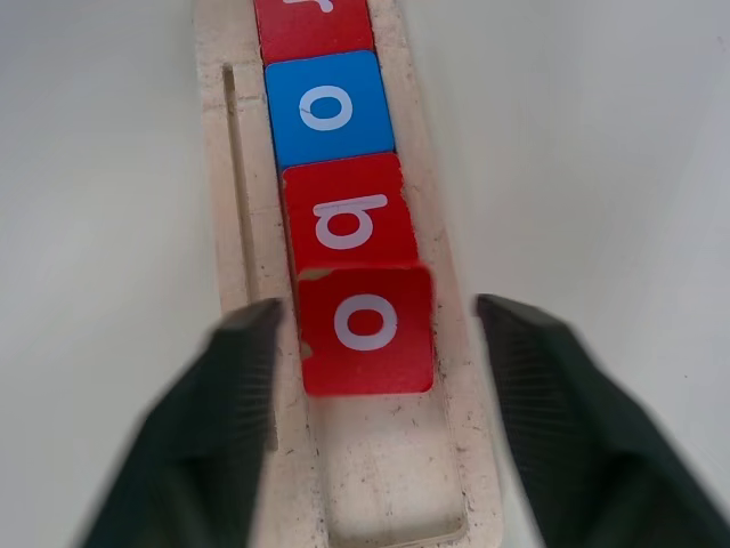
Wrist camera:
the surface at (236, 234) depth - 11.7 centimetres
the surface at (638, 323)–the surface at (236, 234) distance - 11.0 centimetres
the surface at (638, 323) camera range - 12.1 centimetres
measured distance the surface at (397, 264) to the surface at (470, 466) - 5.1 centimetres
